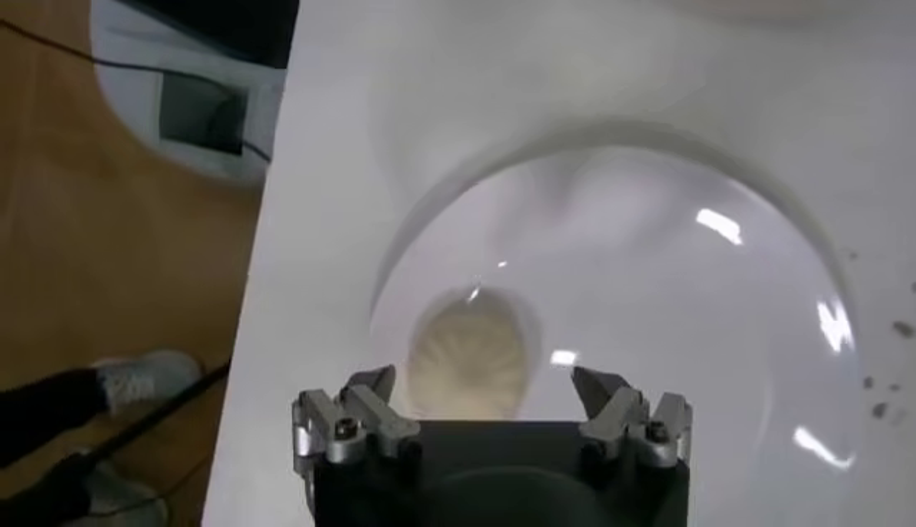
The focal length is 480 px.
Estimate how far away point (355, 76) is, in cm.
32.6
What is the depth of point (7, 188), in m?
1.154
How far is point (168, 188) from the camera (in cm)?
112.1
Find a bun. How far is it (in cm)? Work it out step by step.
Location: (473, 351)
Edge pixels: (408, 353), (525, 353)
Apparent span = 525 − 408 = 117 px
True span ≈ 7.4 cm
Distance from the camera = focal length × true span / apparent span = 480 × 7.4 / 117 = 30.4 cm
